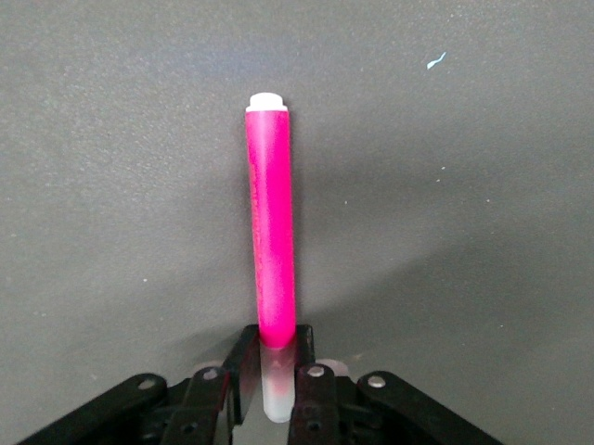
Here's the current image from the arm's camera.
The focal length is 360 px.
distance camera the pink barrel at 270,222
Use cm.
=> about 13.3 centimeters
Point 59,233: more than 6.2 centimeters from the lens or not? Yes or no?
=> yes
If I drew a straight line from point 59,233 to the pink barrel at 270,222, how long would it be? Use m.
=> about 0.088 meters
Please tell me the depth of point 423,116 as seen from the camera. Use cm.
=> about 14.5 centimeters
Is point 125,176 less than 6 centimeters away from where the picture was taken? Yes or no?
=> no
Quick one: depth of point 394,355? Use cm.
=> about 16.6 centimeters
